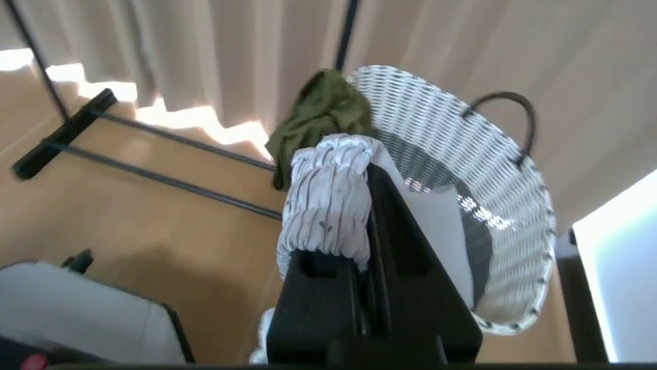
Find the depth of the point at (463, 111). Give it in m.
around 0.635 m

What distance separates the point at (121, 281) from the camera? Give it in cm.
around 73.3 cm

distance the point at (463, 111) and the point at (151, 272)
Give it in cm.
around 74.5 cm

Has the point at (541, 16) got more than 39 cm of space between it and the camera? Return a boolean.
true

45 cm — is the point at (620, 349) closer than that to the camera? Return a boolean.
false

